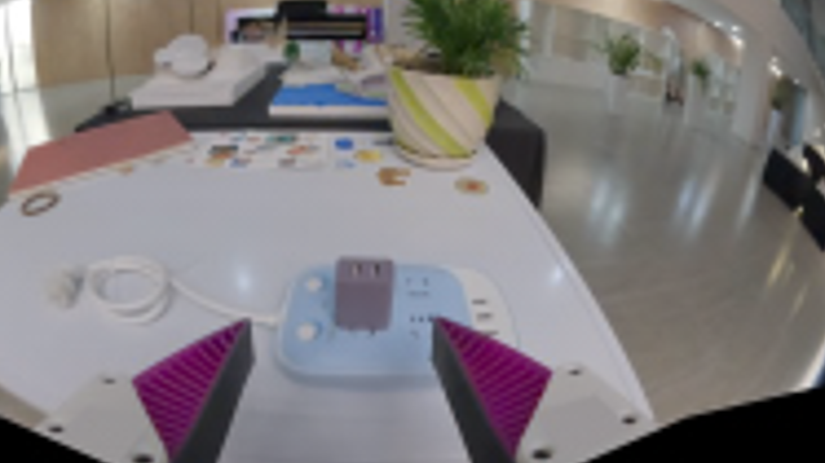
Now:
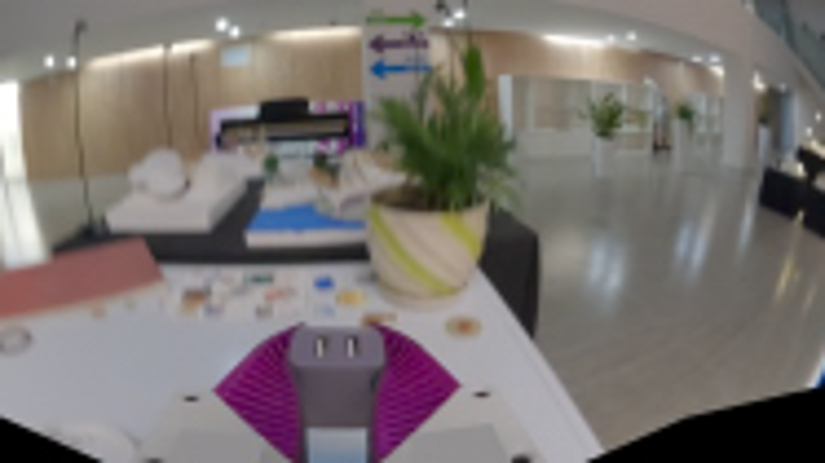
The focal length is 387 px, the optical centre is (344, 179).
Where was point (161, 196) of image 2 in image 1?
[185, 75]
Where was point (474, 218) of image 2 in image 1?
[486, 86]
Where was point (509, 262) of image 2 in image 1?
[516, 148]
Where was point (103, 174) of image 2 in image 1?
[115, 75]
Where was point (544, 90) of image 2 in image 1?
[564, 19]
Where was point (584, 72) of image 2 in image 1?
[605, 9]
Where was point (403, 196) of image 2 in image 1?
[421, 61]
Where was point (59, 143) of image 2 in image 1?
[71, 48]
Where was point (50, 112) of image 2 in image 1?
[63, 19]
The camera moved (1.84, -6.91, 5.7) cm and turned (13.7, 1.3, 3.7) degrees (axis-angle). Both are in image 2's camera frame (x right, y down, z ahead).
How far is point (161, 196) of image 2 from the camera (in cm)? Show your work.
Match in image 1: (185, 75)
Lens distortion: too large to triangulate
Estimated depth ≈ 101.4 cm
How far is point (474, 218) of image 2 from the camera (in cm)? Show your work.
Match in image 1: (486, 86)
Lens distortion: too large to triangulate
Estimated depth ≈ 47.1 cm
